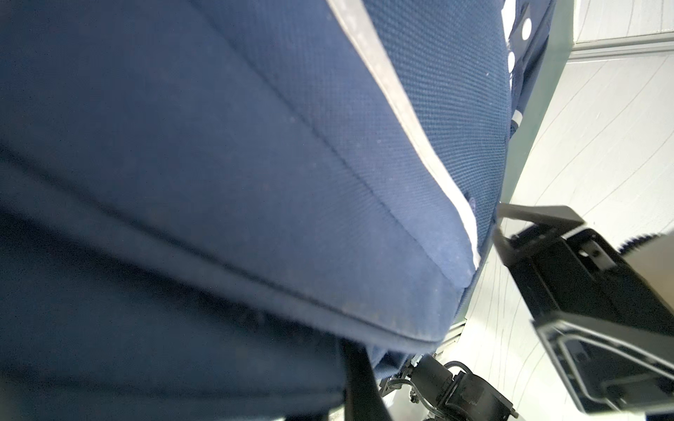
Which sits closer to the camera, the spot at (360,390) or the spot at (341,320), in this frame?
The spot at (360,390)
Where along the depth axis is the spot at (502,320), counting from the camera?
0.621 metres
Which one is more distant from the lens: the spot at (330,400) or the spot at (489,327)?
The spot at (489,327)
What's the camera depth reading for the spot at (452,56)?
0.076 metres
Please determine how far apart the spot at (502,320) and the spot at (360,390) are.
0.750 metres
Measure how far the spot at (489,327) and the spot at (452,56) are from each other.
0.767 metres
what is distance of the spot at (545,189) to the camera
0.614 metres
